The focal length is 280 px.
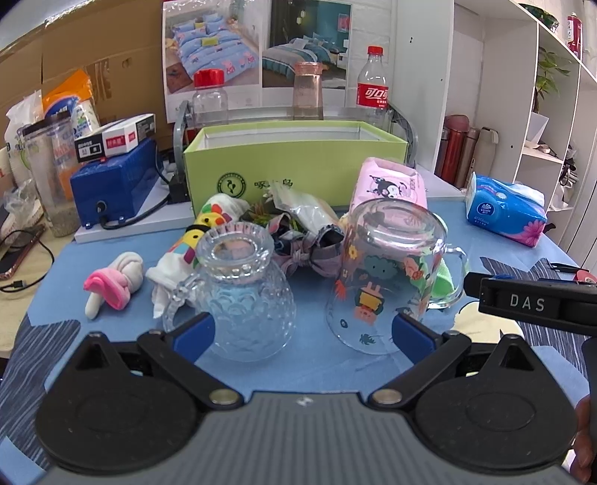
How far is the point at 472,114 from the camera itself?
2.212ft

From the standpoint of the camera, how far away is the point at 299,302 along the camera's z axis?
0.247 meters

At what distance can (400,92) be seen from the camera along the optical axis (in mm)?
561

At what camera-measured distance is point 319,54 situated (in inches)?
19.87

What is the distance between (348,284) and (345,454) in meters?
0.149

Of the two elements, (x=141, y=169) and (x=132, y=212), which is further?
(x=141, y=169)

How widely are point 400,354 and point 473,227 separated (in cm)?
27.2

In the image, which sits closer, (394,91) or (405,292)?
(405,292)

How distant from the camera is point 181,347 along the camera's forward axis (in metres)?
0.097

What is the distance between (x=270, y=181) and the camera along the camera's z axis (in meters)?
0.324

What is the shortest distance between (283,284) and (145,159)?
0.357 m

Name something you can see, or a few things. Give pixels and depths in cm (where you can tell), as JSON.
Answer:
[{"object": "crumpled patterned cloth", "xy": [302, 239], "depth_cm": 23.3}, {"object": "cartoon-printed glass mug", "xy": [388, 276]}, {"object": "open green box", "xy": [295, 168], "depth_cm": 32.1}, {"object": "textured glass mug", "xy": [243, 295]}, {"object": "colourful white sock", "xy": [187, 254], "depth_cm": 23.4}, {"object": "pink-and-white rolled sock", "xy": [112, 284], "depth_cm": 20.9}]

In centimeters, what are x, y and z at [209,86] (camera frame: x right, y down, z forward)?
(-16.5, -27.3, 39.1)

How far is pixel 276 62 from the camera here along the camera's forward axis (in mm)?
492

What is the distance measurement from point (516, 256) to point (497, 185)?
0.395 ft

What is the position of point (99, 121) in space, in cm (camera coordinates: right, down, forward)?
(-46.1, -28.1, 44.1)

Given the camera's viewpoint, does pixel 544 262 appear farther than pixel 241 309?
Yes

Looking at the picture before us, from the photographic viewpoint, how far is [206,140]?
0.410m
